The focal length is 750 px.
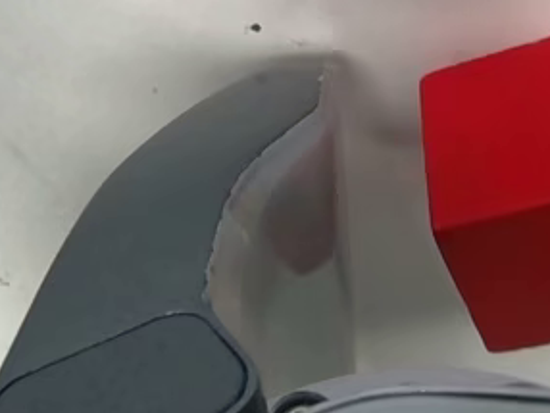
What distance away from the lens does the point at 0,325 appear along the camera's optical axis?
22.0 centimetres

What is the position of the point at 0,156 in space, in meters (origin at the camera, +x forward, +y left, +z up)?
(0.168, 0.060, 0.011)

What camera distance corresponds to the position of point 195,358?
0.074m

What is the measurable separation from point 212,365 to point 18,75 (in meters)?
0.099

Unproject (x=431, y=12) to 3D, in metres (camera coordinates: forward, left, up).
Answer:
(0.132, -0.028, 0.035)

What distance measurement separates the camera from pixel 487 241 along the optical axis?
0.116 m

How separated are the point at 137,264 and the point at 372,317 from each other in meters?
0.128

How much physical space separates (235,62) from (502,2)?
51 mm

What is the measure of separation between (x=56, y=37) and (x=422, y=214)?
0.087m

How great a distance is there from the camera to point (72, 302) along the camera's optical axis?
82mm

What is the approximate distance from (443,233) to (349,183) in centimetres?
5.2

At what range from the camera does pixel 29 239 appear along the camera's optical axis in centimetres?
19.0

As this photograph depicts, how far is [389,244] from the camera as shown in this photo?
7.11 inches

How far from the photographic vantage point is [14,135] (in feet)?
0.536

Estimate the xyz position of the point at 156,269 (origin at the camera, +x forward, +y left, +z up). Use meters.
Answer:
(0.084, 0.013, -0.007)

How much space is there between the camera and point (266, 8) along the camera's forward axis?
0.134 meters

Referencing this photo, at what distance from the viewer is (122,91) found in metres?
0.152
